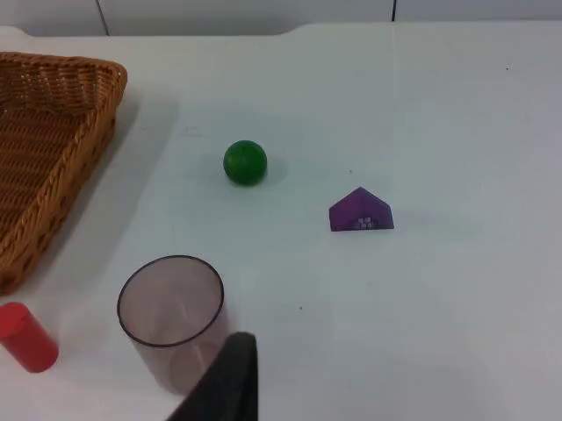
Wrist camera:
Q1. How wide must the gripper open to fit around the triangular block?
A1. 40 mm

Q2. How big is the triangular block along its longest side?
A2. 58 mm

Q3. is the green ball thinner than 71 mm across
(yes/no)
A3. Yes

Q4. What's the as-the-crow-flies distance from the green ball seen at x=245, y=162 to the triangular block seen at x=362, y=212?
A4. 127 mm

